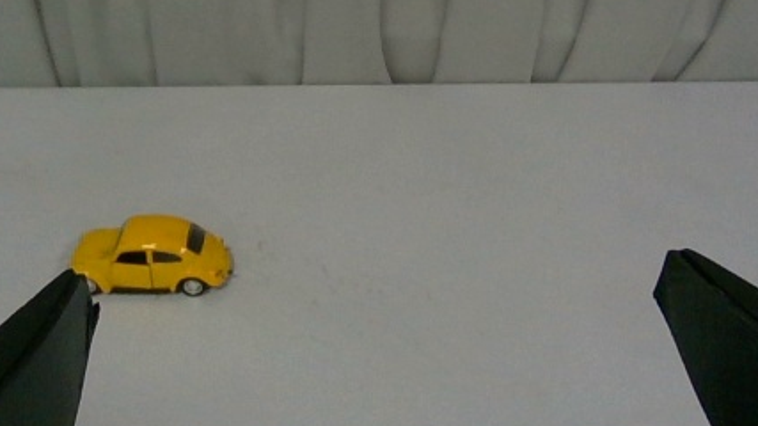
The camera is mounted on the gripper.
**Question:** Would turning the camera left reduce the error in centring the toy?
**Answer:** yes

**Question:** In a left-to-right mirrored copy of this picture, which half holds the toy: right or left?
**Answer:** right

